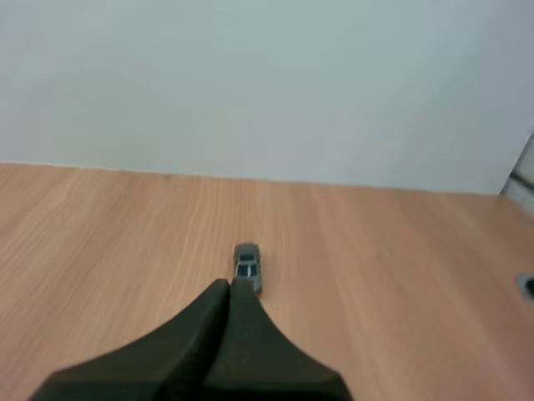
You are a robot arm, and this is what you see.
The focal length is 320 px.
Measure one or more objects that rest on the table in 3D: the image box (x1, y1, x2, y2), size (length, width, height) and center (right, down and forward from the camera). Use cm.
- gray toy car: [234, 243, 262, 294]; [5.5, 2.5, 2.1]; [-1.9, 6.7, 31.6] cm

